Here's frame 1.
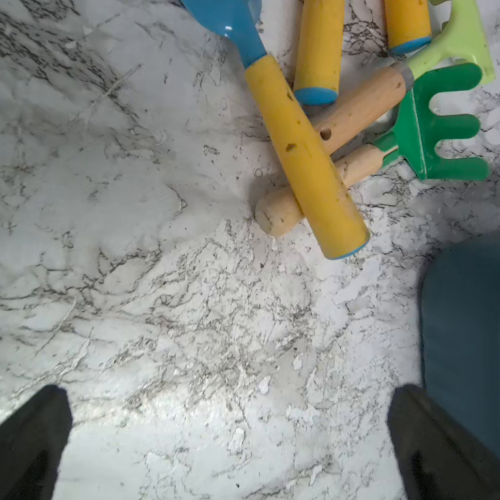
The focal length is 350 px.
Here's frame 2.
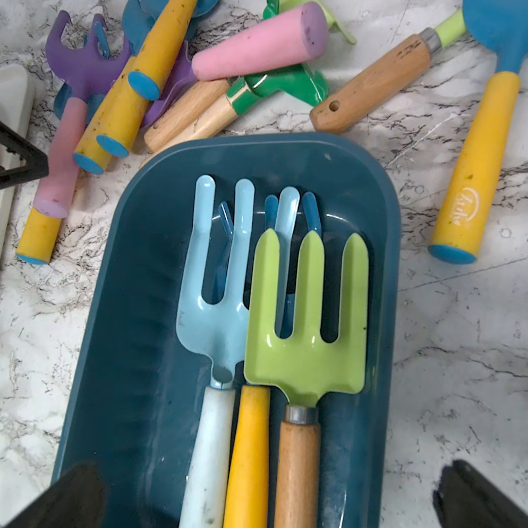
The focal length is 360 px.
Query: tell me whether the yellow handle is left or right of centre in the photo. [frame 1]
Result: Right
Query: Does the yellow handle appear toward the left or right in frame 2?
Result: Right
